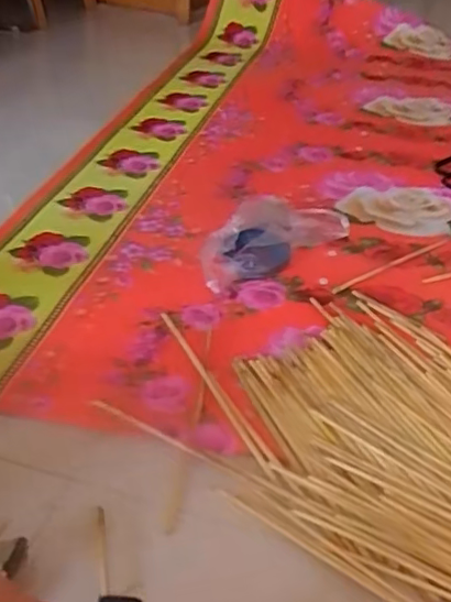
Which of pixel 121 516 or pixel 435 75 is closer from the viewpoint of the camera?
pixel 121 516

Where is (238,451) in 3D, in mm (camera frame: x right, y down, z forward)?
(21, 242, 1041)

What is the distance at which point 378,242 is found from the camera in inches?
60.54

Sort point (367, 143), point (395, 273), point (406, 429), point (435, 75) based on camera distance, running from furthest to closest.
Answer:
point (435, 75)
point (367, 143)
point (395, 273)
point (406, 429)

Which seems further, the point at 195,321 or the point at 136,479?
the point at 195,321

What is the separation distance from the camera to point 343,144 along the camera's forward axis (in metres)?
1.95

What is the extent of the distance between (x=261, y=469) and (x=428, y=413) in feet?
0.97

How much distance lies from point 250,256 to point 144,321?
0.27 m

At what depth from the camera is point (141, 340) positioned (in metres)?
1.26

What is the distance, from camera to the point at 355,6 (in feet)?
8.63

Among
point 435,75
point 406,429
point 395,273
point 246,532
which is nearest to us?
point 246,532

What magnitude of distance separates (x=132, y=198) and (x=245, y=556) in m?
1.05

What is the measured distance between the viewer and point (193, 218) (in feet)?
5.40

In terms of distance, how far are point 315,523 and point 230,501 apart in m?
0.13

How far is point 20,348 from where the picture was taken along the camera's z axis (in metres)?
1.24

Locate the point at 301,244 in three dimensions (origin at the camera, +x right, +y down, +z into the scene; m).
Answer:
(0.176, -0.128, 1.486)

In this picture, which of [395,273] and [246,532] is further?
[395,273]

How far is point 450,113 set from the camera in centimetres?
210.4

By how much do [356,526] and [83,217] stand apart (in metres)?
1.04

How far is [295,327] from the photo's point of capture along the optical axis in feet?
4.17

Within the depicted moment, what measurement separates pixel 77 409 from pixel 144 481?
0.19m

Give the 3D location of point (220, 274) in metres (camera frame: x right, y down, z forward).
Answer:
(-0.009, -0.056, 1.394)

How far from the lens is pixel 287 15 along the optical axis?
2670 millimetres
